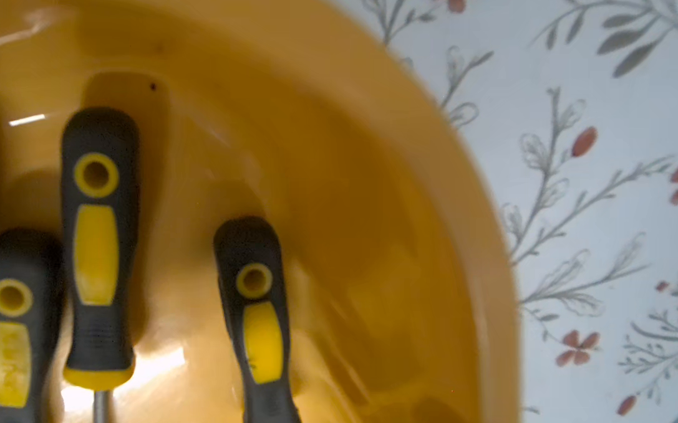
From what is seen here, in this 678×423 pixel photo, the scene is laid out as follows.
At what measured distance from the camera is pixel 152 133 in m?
0.090

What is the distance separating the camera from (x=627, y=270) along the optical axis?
156 mm

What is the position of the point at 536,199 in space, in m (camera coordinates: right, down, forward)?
(0.053, -0.003, 0.136)

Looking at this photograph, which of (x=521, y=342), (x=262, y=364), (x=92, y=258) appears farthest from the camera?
(x=521, y=342)

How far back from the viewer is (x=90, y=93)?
8.3 cm

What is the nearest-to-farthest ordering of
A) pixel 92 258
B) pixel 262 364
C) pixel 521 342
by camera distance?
pixel 92 258
pixel 262 364
pixel 521 342

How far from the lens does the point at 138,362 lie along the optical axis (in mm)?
104

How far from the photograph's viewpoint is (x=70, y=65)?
80 millimetres

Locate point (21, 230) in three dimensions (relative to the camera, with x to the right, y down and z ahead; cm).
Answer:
(-7.1, 0.4, 8.0)

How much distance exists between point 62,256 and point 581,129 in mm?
137

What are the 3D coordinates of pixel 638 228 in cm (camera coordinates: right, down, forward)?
(8.5, 0.5, 15.2)

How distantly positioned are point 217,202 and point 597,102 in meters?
0.104

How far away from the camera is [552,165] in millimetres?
134

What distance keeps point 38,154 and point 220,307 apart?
0.057 meters

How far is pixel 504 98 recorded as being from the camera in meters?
0.123

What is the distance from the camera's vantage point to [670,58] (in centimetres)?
13.6

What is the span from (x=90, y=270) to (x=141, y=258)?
17mm

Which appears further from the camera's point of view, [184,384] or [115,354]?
[184,384]

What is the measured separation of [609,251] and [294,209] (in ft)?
0.331

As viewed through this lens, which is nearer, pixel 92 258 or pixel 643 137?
pixel 92 258

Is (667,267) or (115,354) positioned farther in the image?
(667,267)

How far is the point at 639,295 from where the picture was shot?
16.1cm

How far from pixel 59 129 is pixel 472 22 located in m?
0.100
